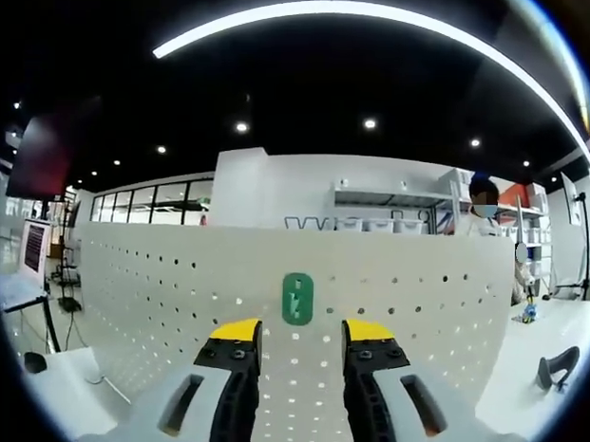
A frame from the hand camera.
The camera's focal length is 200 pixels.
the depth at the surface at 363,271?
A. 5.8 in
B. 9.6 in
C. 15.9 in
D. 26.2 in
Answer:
A
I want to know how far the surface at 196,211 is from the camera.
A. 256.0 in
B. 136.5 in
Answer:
B
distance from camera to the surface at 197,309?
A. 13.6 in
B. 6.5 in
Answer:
B
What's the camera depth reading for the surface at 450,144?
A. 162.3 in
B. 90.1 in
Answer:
B
